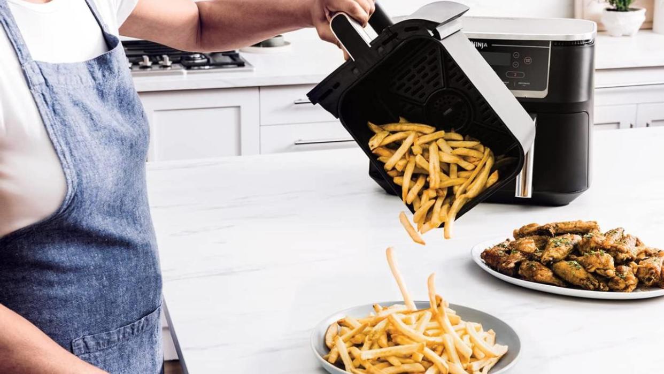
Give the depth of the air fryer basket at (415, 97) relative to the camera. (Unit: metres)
Estimated at 1.83 metres.
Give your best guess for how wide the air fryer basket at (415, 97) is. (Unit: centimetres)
Around 21 centimetres, I'd say.
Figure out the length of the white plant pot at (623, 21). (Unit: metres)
Roughly 0.12 metres.
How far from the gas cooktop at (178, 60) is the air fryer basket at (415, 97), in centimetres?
Just about 135 centimetres.
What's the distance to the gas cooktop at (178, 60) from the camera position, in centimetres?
Maybe 307 centimetres.
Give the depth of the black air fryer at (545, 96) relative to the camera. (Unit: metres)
Looks like 2.14 metres.
